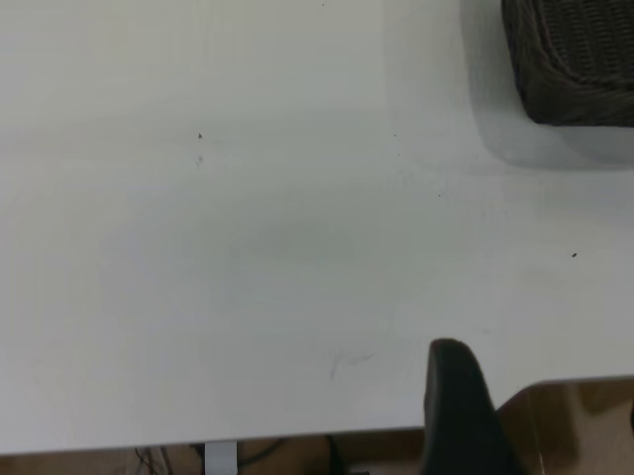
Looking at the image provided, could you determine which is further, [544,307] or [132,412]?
[544,307]

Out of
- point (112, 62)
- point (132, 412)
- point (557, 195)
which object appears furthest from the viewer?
point (112, 62)

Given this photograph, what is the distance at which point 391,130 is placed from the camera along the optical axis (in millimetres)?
485

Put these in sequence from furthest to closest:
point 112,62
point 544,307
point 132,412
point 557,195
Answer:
point 112,62
point 557,195
point 544,307
point 132,412

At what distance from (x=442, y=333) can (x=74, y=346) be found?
25.1 cm

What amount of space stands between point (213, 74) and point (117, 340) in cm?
22.8

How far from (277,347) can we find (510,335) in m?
0.161

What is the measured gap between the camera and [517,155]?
47.8cm

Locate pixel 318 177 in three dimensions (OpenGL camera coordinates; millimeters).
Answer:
(-4, 52, -468)

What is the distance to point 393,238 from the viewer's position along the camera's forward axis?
0.449 meters

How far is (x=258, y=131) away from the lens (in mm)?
482

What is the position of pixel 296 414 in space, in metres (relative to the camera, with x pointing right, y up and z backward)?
(-0.018, -0.112, -0.401)

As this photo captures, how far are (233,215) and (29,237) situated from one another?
14.7cm

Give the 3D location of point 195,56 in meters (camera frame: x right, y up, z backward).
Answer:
(-0.106, 0.157, -0.508)

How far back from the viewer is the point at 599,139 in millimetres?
485

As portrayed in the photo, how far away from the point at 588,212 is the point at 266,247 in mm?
243

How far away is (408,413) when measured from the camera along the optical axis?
401 mm

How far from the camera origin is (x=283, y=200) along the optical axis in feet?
1.508

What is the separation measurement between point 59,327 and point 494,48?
40.6 centimetres

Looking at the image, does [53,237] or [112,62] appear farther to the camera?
[112,62]

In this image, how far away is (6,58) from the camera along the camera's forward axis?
1.651 feet

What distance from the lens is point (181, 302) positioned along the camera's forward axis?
1.404 ft

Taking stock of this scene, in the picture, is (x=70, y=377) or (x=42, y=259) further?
(x=42, y=259)
